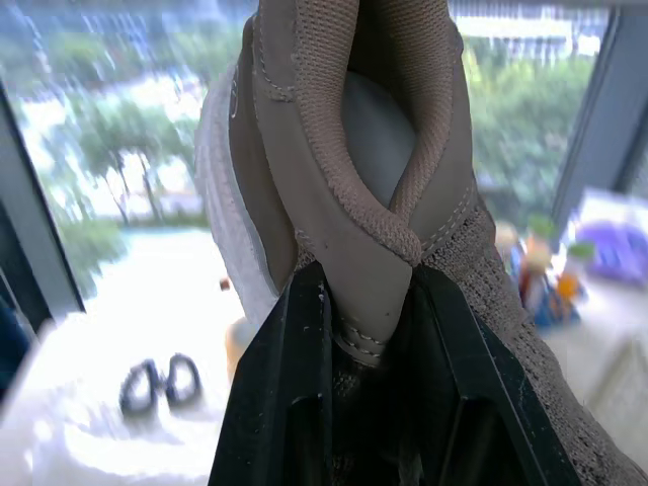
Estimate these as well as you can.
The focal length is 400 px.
the surface at (126, 420) distance from viewpoint (mm)	383
the surface at (339, 217) depth (from camera) (mm)	71
the surface at (376, 114) z distance from camera (mm)	95
line length the surface at (376, 114) to the surface at (126, 420) (mm)	410
the surface at (515, 382) distance from viewpoint (mm)	62
